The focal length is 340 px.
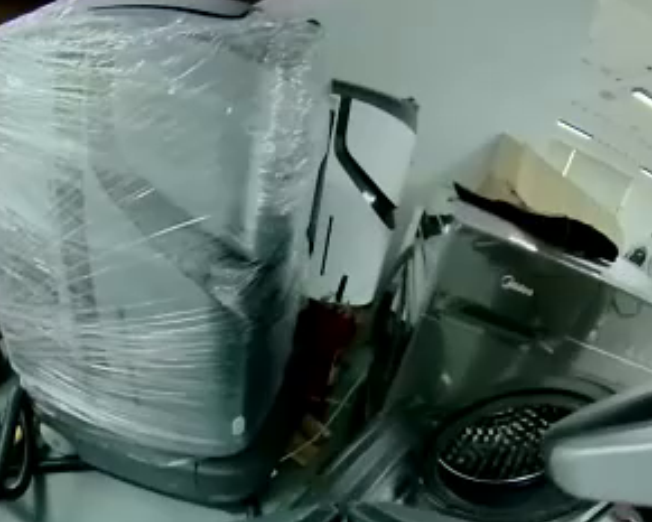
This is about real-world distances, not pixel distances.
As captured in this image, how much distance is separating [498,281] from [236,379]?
49.0 centimetres

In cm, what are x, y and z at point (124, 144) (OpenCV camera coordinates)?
(-28.1, -17.5, 44.5)

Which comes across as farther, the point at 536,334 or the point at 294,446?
the point at 294,446

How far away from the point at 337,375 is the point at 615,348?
883 millimetres

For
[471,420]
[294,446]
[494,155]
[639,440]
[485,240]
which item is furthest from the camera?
[494,155]

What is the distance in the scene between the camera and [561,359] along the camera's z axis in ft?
1.362

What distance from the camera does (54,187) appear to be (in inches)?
17.96

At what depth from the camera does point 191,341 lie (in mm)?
541

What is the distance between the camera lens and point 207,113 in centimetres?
45.0

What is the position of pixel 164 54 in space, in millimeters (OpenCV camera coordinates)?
(-209, -282, 412)

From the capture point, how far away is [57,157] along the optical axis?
0.442 m

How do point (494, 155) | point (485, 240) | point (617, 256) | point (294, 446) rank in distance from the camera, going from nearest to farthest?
1. point (485, 240)
2. point (617, 256)
3. point (294, 446)
4. point (494, 155)

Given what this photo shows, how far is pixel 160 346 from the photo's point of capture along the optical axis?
0.536 meters

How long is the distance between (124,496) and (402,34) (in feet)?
6.774

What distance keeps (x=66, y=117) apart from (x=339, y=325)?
0.850 metres

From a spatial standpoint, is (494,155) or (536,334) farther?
(494,155)

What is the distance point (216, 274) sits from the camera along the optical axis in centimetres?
52.7

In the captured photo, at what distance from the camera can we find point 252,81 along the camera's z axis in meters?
0.456

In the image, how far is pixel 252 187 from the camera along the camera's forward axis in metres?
0.521

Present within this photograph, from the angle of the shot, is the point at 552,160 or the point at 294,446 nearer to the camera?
the point at 294,446

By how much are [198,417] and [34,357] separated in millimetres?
397

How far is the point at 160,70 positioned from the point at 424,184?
1.505m

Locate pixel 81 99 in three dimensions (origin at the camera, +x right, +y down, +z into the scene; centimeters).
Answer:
(-34.0, -24.5, 41.8)
